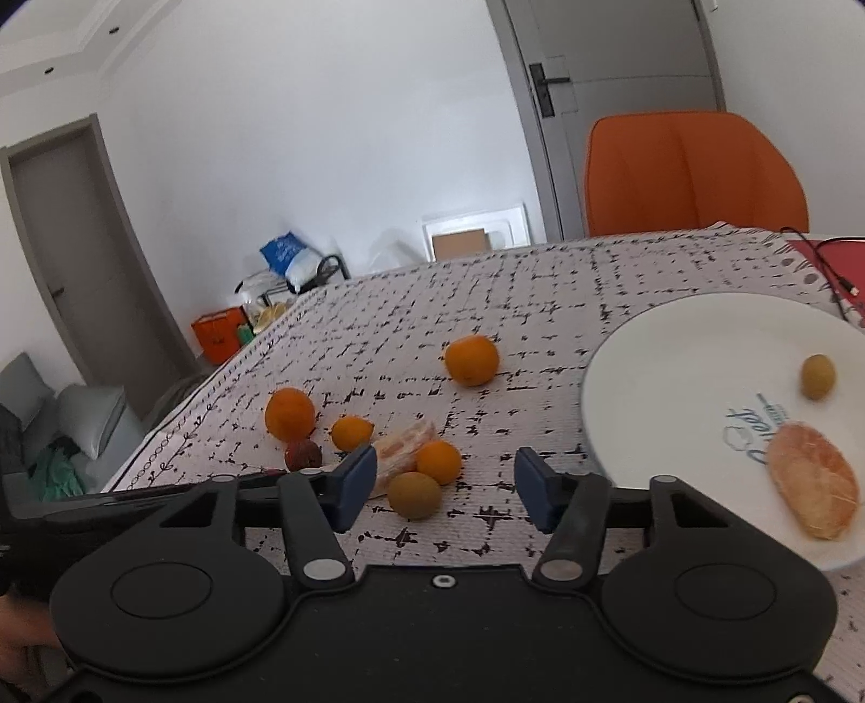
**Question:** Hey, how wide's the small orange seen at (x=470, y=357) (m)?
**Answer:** 0.037 metres, roughly.

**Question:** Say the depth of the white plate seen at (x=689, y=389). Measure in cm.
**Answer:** I'd say 20.6 centimetres.

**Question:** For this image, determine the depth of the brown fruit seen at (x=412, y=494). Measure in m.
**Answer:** I'd say 0.193 metres.

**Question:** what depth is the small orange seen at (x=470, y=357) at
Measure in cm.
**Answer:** 27.3 centimetres from the camera.

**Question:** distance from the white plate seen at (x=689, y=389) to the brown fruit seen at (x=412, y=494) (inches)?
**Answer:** I get 6.6 inches.

